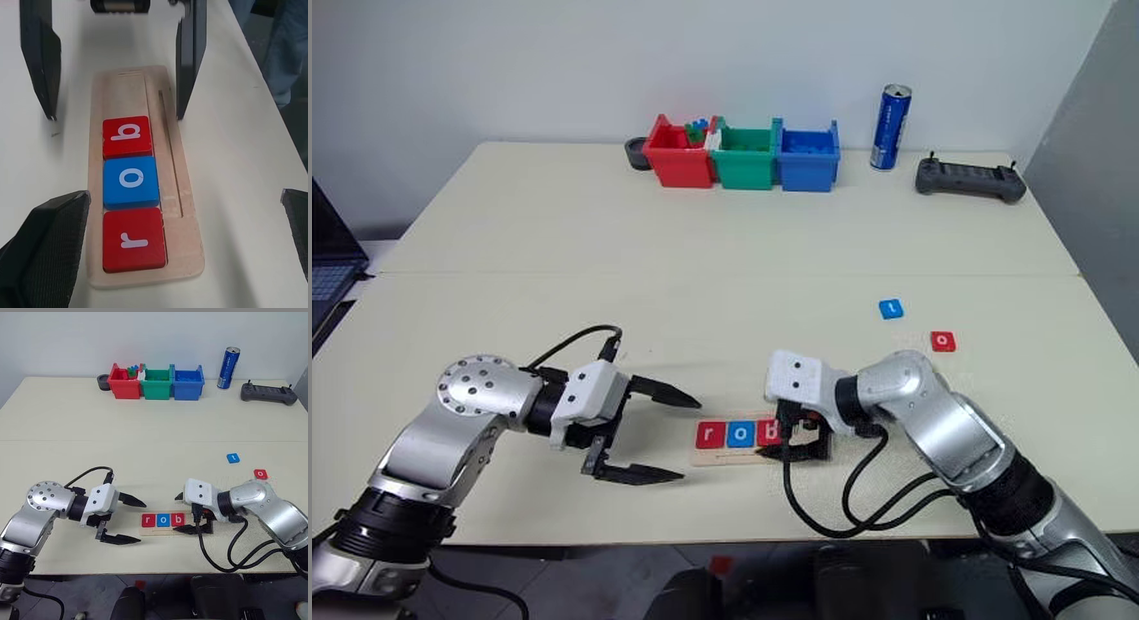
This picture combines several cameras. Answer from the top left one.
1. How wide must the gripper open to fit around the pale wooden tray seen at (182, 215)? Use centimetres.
5.6
